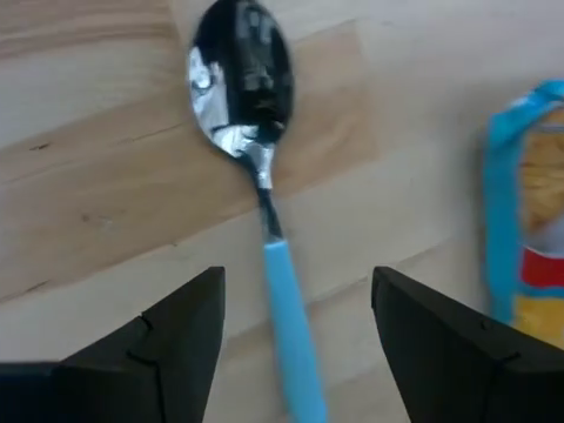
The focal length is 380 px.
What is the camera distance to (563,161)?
111 millimetres

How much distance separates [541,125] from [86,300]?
5.68 inches

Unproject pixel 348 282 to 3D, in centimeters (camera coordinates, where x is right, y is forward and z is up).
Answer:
(2.4, 14.2, -2.6)

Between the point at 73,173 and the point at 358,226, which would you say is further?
the point at 358,226

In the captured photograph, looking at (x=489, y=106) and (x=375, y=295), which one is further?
(x=489, y=106)

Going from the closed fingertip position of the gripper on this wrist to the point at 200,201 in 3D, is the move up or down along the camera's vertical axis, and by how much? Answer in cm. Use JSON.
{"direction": "up", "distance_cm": 2.3}

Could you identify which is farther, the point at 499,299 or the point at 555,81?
the point at 499,299

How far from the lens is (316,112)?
4.52 inches

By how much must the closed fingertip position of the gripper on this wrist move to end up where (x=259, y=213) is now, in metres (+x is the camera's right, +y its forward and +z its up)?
(-0.013, 0.012, 0.020)

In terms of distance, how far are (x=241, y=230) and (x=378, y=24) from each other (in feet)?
0.24

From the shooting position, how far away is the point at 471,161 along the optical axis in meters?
0.14

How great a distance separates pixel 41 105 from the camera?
0.09 meters

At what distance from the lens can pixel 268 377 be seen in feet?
0.49

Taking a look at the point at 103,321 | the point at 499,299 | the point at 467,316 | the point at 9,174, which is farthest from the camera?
the point at 499,299

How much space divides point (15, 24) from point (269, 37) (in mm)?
60

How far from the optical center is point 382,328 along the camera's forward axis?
0.10 metres

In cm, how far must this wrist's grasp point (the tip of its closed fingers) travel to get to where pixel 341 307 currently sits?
4.3

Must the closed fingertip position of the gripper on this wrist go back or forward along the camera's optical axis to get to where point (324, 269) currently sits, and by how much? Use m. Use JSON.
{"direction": "forward", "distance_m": 0.027}

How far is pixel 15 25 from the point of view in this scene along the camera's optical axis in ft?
0.28

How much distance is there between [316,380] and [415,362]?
7.3 centimetres

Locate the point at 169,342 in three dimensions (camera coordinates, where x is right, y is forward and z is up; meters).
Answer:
(-0.019, 0.063, -0.022)

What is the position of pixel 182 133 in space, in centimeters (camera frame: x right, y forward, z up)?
(-2.8, 10.6, 2.2)

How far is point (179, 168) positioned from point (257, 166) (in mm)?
23

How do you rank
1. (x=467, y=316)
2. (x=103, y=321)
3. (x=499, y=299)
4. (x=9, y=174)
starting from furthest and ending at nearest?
(x=499, y=299)
(x=103, y=321)
(x=9, y=174)
(x=467, y=316)

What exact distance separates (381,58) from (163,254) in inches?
3.50

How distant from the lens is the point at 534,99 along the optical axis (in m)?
0.11

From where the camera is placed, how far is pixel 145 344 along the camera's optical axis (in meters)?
0.06
